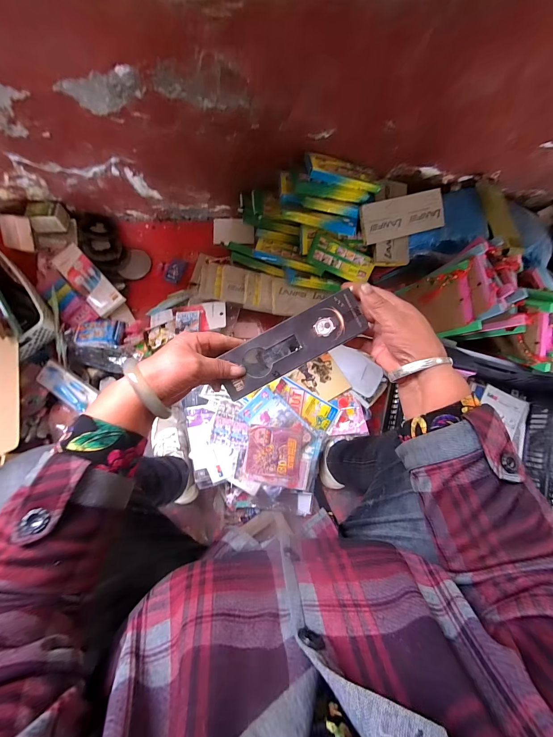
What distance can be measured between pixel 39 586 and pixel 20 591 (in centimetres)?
1.1

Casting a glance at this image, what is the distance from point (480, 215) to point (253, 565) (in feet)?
2.948

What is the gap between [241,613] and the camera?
0.705 ft

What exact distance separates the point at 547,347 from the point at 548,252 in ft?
1.035

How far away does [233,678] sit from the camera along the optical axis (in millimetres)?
173

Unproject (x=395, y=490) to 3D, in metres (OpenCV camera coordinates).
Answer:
(0.156, 0.160, 0.384)

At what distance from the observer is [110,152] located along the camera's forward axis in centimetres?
63.9

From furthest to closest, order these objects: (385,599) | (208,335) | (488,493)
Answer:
(208,335) → (488,493) → (385,599)

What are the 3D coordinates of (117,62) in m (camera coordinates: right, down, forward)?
(-0.260, -0.501, 0.480)

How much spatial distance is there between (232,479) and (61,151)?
2.653 feet

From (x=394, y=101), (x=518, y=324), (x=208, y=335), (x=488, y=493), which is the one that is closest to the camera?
(x=488, y=493)

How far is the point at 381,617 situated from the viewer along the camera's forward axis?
211 millimetres

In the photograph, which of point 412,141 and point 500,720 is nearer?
point 500,720

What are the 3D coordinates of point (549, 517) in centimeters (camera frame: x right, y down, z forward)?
(24.7, 13.5, 26.6)

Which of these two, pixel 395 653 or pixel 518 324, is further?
pixel 518 324

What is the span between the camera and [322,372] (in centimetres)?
77.0

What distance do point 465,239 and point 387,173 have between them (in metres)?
0.258

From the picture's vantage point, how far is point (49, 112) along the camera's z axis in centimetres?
55.2

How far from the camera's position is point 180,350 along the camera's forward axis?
31.2cm

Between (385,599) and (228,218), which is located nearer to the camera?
(385,599)

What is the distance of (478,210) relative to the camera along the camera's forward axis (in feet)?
2.388

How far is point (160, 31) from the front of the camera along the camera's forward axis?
17.58 inches

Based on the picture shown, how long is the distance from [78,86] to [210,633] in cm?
79.5
